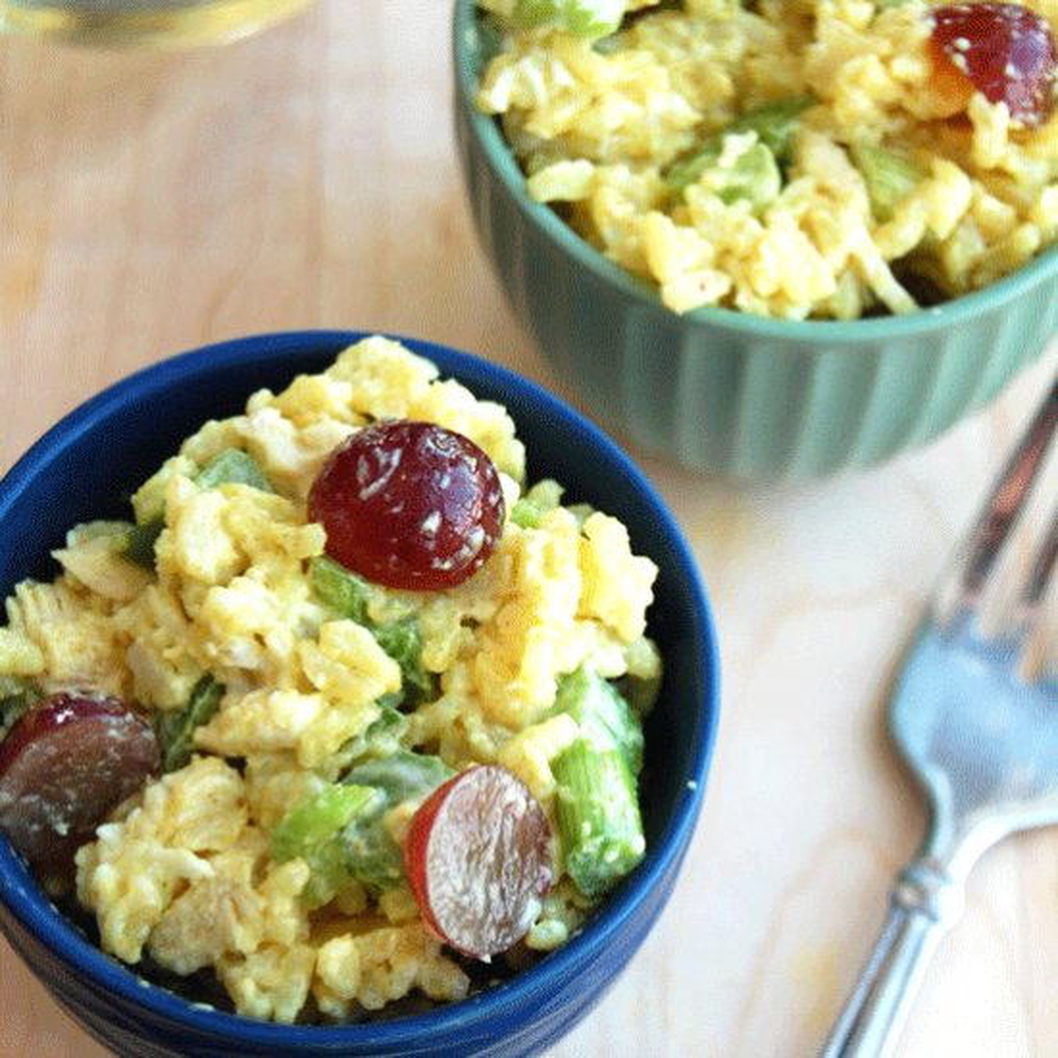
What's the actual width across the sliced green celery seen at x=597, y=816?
approximately 1 cm
